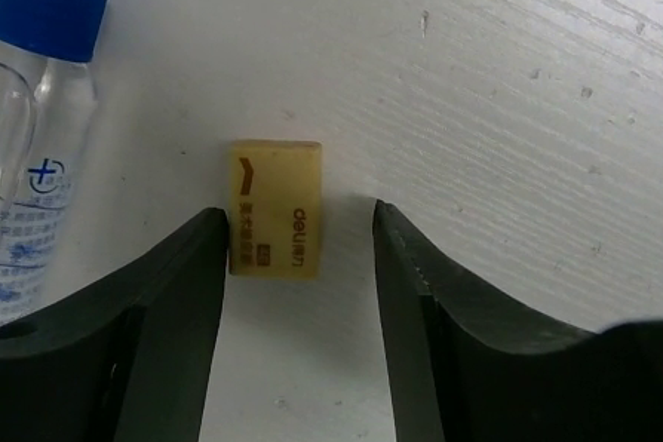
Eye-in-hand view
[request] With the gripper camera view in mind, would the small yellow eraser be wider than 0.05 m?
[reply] No
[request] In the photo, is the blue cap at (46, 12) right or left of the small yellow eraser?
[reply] Left
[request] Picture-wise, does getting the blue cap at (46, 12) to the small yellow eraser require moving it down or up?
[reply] Down
